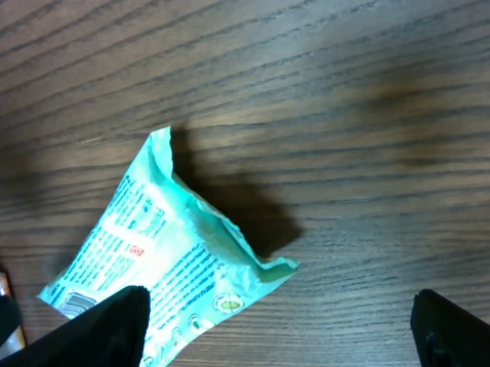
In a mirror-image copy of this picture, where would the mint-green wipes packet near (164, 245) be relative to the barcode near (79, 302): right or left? Left
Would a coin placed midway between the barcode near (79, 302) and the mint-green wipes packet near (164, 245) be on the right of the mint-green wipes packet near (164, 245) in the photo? No
